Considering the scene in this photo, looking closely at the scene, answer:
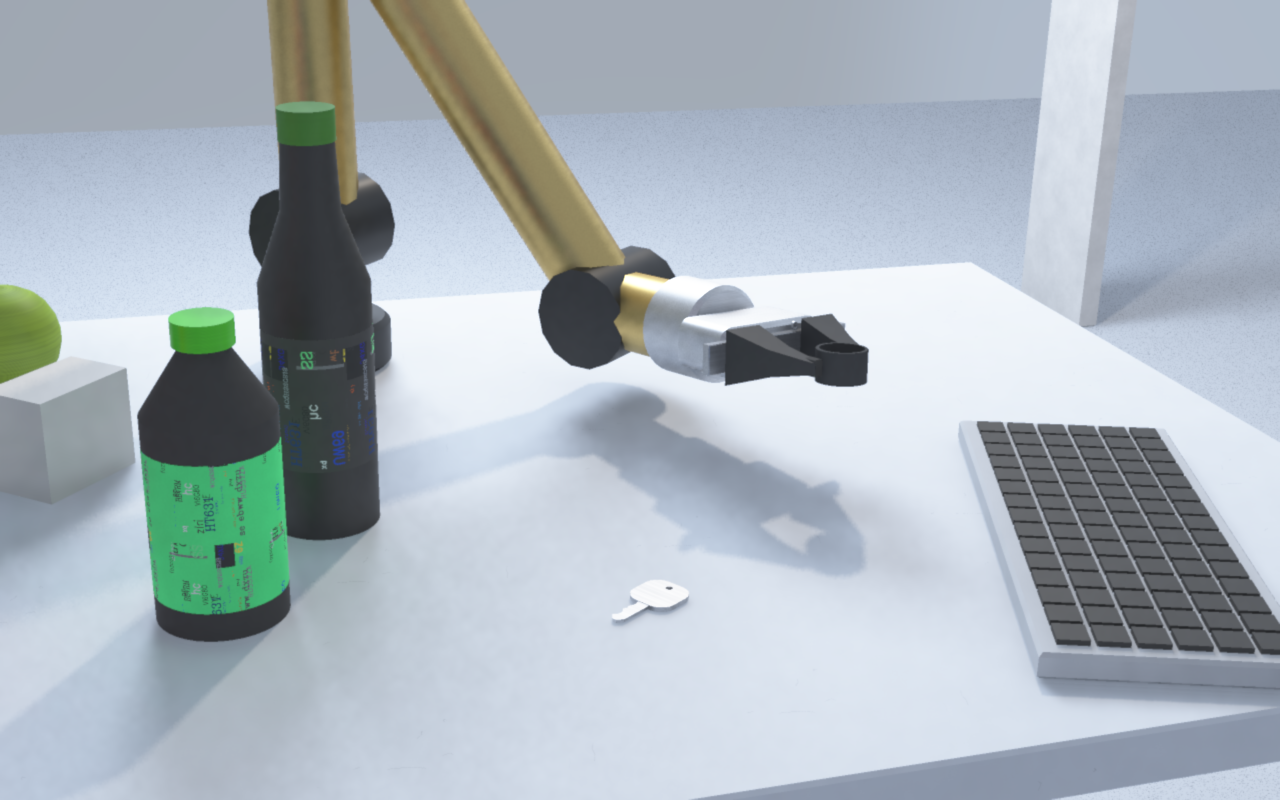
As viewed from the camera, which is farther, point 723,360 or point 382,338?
point 382,338

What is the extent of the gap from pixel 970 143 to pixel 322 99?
4350 millimetres

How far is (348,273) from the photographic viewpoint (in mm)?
855

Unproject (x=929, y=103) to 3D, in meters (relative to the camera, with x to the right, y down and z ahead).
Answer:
(1.029, -1.054, 5.831)

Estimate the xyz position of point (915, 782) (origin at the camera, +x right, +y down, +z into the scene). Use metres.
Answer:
(0.118, 0.164, 0.703)

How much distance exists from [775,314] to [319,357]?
29.1cm

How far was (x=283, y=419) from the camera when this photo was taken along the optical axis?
0.873 metres

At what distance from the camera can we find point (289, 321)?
2.790ft

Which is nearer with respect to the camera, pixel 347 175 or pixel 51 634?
pixel 51 634

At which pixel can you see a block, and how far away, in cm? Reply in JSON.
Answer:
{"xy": [64, 428], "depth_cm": 92.9}

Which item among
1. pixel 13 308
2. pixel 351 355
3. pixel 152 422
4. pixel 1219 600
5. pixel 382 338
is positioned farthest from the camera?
pixel 382 338

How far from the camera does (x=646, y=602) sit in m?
0.828

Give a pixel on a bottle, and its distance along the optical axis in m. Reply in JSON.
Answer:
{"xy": [213, 487], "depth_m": 0.760}

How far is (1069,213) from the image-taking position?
343.9 cm

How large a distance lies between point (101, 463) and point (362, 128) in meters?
4.385

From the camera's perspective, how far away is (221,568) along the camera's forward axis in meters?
0.775

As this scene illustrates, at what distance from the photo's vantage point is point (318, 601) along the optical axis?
828 mm

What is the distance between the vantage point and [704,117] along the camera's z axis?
18.053ft

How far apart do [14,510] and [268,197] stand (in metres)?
0.284
